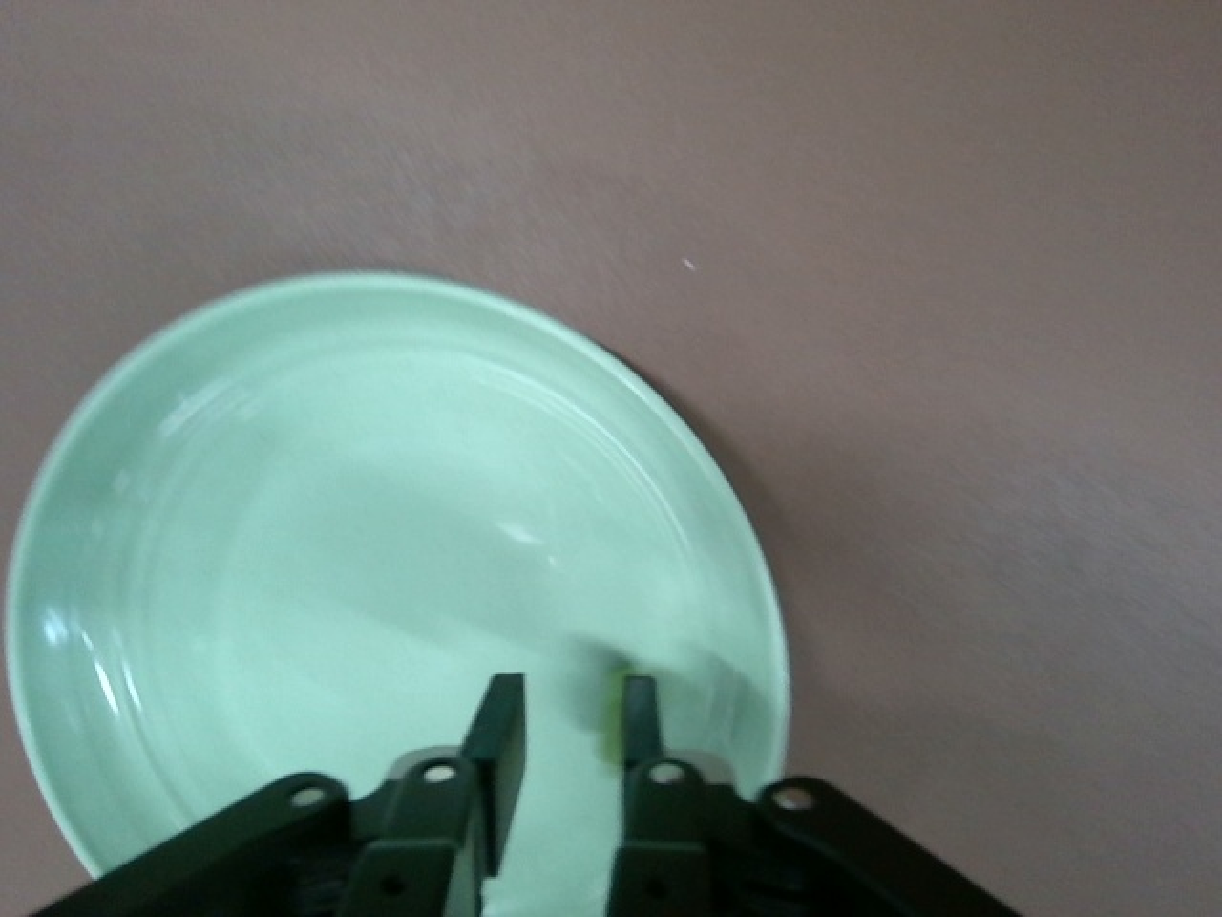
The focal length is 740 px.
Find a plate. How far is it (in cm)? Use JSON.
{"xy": [358, 495], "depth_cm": 19.9}
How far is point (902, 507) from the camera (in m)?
0.190
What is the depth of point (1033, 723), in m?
0.194
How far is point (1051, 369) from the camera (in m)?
0.182
